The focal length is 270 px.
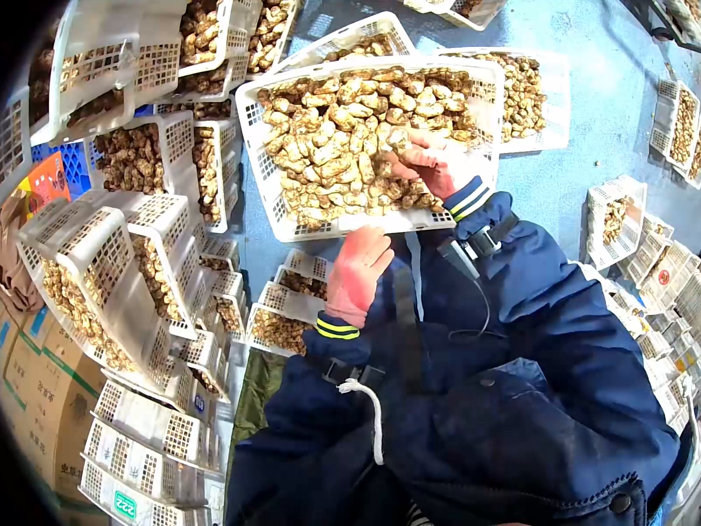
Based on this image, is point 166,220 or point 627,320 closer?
point 166,220

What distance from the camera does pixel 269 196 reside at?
531 millimetres

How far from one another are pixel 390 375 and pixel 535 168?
39.96 inches

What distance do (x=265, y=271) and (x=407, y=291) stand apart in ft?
3.046

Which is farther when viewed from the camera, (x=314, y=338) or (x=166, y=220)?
(x=166, y=220)

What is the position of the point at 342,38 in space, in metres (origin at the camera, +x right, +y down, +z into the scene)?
(-0.036, -0.479, 0.431)

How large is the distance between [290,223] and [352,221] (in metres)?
0.144

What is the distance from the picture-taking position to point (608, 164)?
748 millimetres

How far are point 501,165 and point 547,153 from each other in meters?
0.222

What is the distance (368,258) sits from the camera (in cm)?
42.8

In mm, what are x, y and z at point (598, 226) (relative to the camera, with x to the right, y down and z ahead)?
(1209, -187, 898)

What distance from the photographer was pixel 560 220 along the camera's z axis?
1.017m

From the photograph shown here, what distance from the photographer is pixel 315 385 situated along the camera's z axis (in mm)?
323

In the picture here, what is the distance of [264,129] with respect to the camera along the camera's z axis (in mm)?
466

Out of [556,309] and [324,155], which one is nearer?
[556,309]

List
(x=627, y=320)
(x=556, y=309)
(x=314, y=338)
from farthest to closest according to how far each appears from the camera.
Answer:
1. (x=627, y=320)
2. (x=314, y=338)
3. (x=556, y=309)

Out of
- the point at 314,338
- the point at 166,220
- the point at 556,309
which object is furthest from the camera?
the point at 166,220

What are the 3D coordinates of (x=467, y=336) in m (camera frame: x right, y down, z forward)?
(0.188, 0.121, 0.396)

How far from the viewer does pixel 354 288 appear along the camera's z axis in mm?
382

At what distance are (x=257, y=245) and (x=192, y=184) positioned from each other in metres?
0.563

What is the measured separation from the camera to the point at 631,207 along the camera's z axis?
78.4cm

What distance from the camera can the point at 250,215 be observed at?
1.091 meters

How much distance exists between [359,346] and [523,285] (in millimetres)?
236
